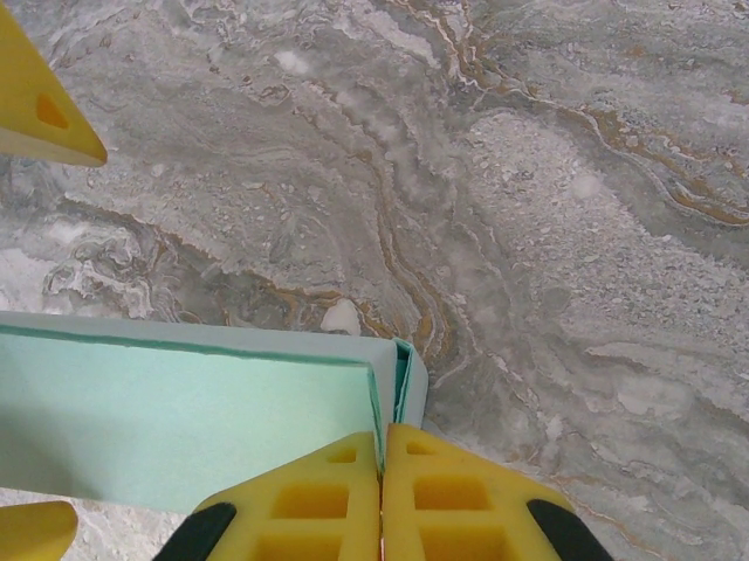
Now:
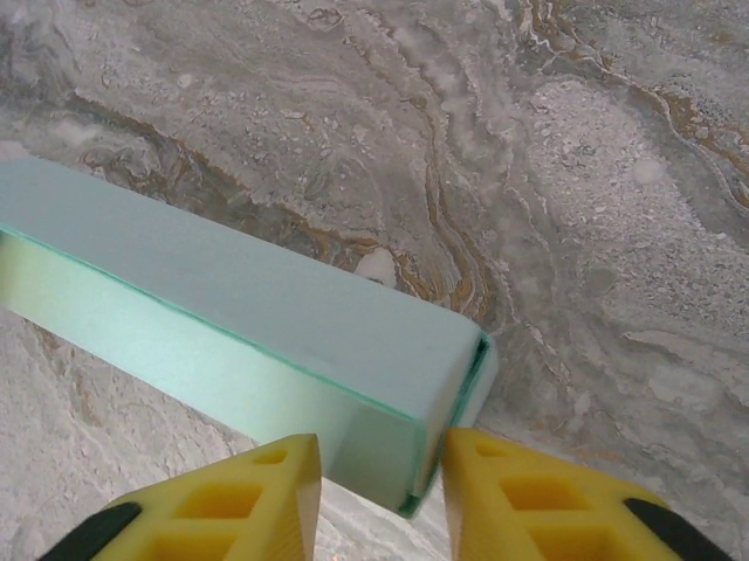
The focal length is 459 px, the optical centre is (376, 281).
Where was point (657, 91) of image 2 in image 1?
[583, 110]
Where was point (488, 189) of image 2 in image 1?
[437, 227]
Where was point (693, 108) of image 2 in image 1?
[619, 119]
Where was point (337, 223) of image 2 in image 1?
[301, 281]
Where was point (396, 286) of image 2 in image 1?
[361, 333]
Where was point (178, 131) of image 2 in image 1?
[154, 217]
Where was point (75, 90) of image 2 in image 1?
[65, 194]
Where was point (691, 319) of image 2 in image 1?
[650, 326]
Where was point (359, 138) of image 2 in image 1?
[314, 198]
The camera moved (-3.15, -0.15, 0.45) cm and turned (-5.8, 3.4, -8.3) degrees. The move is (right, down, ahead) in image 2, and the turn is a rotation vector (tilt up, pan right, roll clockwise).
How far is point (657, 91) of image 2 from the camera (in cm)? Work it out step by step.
Match in image 1: (583, 110)
Lens distortion: small
Corrected for the turn = (583, 110) rotated by (5.8, -3.4, 8.3) degrees = (585, 91)
Disparity in x = 585 − 657 = -72 px
Pixels from centre = 585 − 376 = 209 px
Depth = (focal length × move right − pixels from centre × move ahead) ÷ disparity = (459 × (-3.15) − 209 × 0.45) ÷ (-72) = (-1445.85 − 94.05) ÷ (-72) = -1539.9 ÷ (-72) = 21.4 cm
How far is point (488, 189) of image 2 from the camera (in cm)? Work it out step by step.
Match in image 1: (437, 227)
Lens distortion: small
Corrected for the turn = (437, 227) rotated by (5.8, -3.4, 8.3) degrees = (421, 187)
Disparity in x = 421 − 488 = -67 px
Pixels from centre = 421 − 376 = 45 px
Depth = (focal length × move right − pixels from centre × move ahead) ÷ disparity = (459 × (-3.15) − 45 × 0.45) ÷ (-67) = (-1445.85 − 20.25) ÷ (-67) = -1466.1 ÷ (-67) = 21.9 cm
